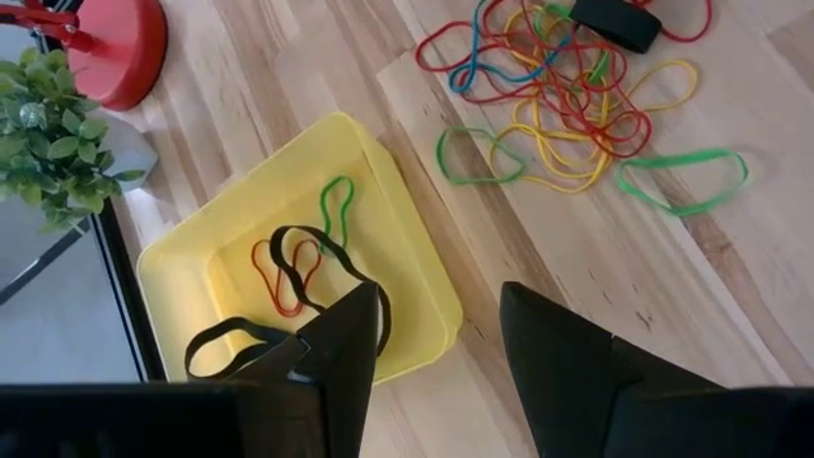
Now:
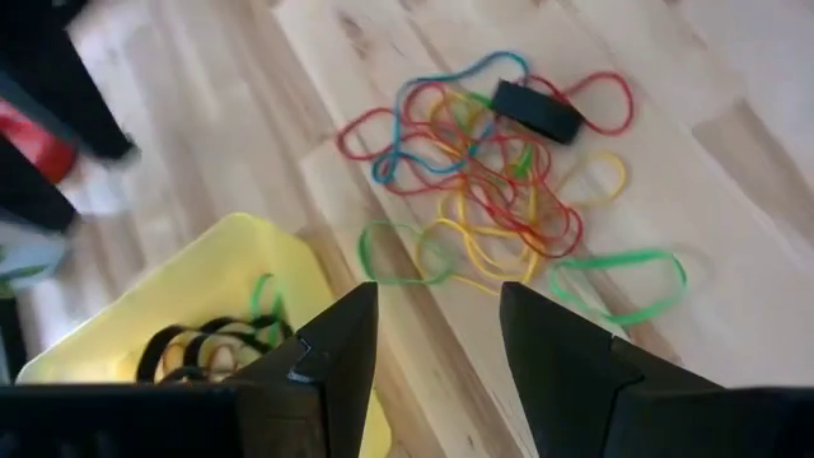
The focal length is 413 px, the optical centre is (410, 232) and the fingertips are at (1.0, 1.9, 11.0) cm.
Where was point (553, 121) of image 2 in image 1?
[631, 30]
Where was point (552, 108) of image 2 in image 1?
[630, 17]
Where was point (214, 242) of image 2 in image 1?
[307, 142]
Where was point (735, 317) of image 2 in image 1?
[791, 210]
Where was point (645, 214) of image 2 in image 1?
[713, 116]
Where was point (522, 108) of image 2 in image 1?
[600, 18]
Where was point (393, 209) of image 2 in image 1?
[469, 116]
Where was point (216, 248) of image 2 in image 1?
[309, 149]
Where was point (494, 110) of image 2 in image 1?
[572, 19]
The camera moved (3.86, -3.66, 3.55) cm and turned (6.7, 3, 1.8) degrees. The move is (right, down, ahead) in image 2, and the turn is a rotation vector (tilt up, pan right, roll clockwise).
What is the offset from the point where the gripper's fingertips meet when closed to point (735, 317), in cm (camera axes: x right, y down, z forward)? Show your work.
In image 1: (791, 210)
Lens distortion: small
With the camera's turn undone = (791, 210) rotated by (-6.7, -3, -1.8) degrees = (752, 247)
Shift in y = 247 − 317 = -70 px
Pixels from centre = 247 − 232 = 15 px
Depth = (focal length × move down − pixels from centre × move ahead) / shift = (413 × (-3.66) − 15 × 3.55) / (-70) = (-1511.58 − 53.25) / (-70) = -1564.83 / (-70) = 22.4 cm
Right of the camera ≈ 17.9 cm
Down from the camera ≈ 4.7 cm
From the fingertips = (right, down, depth) − fingertips = (17.9, 4.7, 22.4) − (1.0, 1.9, 11.0) = (16.9, 2.8, 11.4) cm
Would the fingertips close on that exact spot? no
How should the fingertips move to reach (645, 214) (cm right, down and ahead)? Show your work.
In image 1: (713, 116)
Lens distortion: small
With the camera's turn undone = (713, 116) rotated by (-6.7, -3, -1.8) degrees = (671, 161)
Shift in y = 161 − 214 = -53 px
Pixels from centre = 161 − 232 = -71 px
Depth = (focal length × move down − pixels from centre × move ahead) / shift = (413 × (-3.66) − (-71) × 3.55) / (-53) = (-1511.58 − (-252.05)) / (-53) = -1259.53 / (-53) = 23.8 cm
Right of the camera ≈ 13.7 cm
Down from the camera ≈ -1.0 cm
From the fingertips = (right, down, depth) − fingertips = (13.7, -1.0, 23.8) − (1.0, 1.9, 11.0) = (12.7, -2.9, 12.8) cm
Would the fingertips close on that exact spot? no
